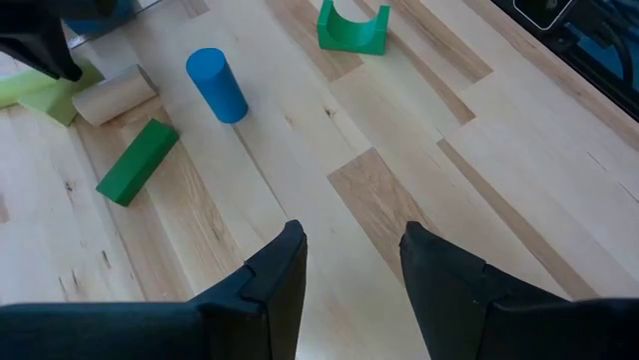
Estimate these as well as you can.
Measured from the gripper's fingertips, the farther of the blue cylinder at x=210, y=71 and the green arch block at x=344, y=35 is the green arch block.
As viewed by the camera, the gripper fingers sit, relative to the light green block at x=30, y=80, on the right.
